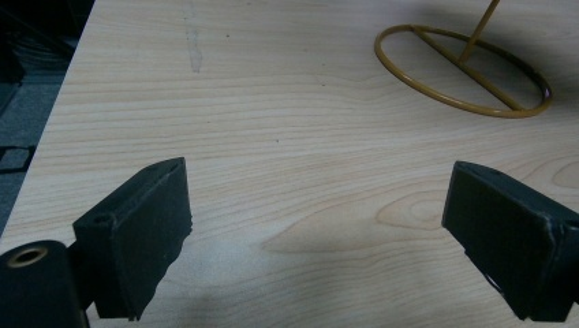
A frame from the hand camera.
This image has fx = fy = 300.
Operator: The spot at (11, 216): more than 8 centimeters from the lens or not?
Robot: Yes.
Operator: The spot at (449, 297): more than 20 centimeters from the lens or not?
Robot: No.
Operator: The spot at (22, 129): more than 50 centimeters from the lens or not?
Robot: Yes.
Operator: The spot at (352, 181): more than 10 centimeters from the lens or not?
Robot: Yes.
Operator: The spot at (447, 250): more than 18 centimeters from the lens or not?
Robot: No.
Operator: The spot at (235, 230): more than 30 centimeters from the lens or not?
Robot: No.
